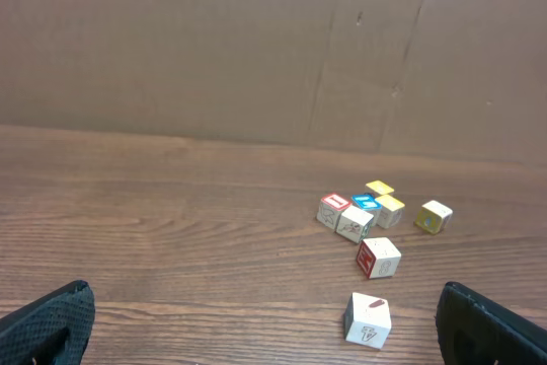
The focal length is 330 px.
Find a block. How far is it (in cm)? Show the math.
Pixel: (366, 318)
Endpoints: (361, 344), (373, 297)
Apparent size = sqrt((373 - 361)^2 + (344 - 297)^2) = 49 px
True size: about 4.0 cm
Distance from the camera = focal length * true size / apparent size = 330 * 4.0 / 49 = 26.9 cm
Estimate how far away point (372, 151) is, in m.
0.655
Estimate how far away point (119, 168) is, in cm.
47.8
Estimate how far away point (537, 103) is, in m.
0.631
